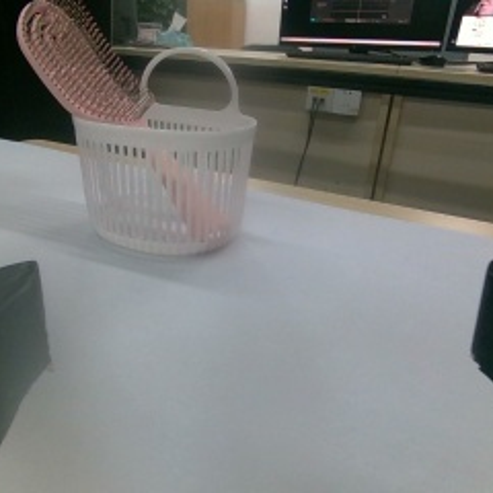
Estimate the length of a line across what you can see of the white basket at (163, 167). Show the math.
True span ≈ 12.5 cm
Opposite edges: (83, 166), (251, 140)
Span in the image = sqrt((251 - 83)^2 + (166 - 140)^2) = 170 px
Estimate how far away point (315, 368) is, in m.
0.230
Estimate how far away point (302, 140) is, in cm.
153.0
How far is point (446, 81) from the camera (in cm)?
127.3
